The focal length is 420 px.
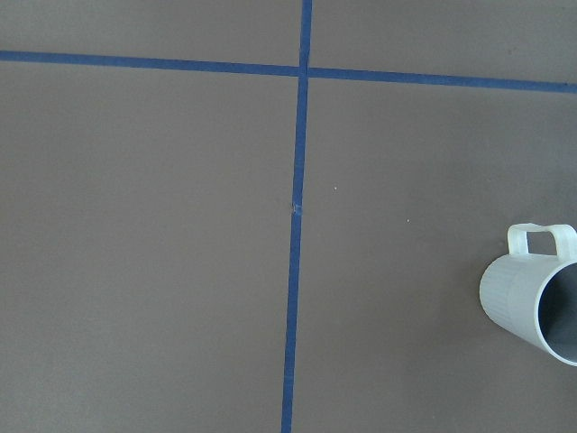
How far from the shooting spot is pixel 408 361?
411 millimetres

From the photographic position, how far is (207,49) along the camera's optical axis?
1.331ft

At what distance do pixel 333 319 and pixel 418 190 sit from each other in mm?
152

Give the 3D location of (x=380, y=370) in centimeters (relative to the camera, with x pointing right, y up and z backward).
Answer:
(9.0, -14.8, -41.0)

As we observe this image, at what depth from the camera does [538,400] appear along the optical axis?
415 millimetres

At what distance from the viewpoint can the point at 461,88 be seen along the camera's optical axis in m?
0.41

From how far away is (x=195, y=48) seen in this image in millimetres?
405

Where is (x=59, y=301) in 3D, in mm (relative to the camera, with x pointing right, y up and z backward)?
(-220, -79, -400)

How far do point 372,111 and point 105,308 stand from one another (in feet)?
1.05

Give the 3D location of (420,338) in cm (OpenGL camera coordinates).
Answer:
(12.9, -11.7, -41.1)

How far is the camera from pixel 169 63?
40.5 cm

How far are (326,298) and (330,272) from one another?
0.98 inches

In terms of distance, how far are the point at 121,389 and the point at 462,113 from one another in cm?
42.6

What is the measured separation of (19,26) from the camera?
15.76 inches

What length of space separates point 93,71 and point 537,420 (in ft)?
1.82

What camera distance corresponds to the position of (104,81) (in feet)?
1.32

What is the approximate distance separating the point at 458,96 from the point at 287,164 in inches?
7.18

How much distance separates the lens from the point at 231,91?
0.41 m
